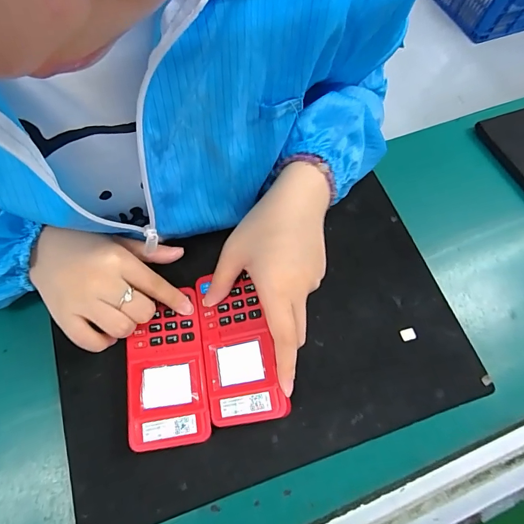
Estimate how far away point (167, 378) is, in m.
0.292
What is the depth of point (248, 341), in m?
0.299
